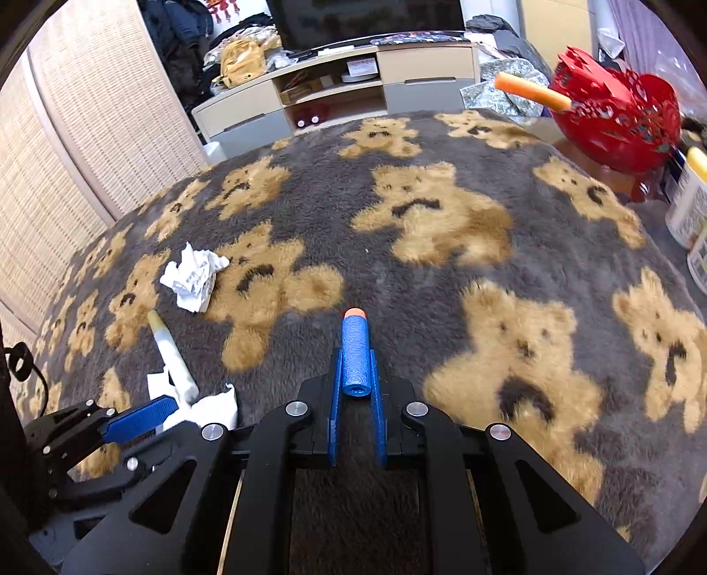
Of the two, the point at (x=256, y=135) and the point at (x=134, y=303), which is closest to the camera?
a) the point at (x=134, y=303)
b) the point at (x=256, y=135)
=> a
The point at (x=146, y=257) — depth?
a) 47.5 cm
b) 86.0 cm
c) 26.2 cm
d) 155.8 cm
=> c
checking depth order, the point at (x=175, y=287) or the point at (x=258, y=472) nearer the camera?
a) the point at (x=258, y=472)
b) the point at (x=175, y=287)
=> a
